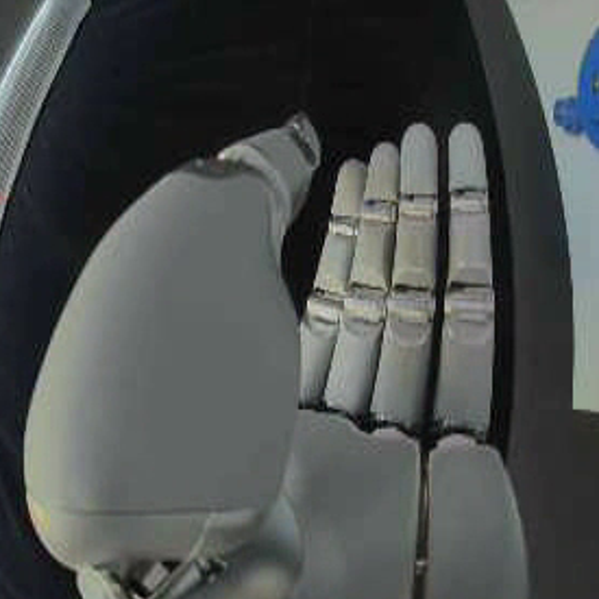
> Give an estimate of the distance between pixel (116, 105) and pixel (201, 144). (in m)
0.455 m.
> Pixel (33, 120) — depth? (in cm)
92.2 cm.
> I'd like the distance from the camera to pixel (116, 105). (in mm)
844 mm.
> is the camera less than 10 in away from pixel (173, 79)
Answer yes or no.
No.
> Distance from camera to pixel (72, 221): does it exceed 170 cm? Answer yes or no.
No.
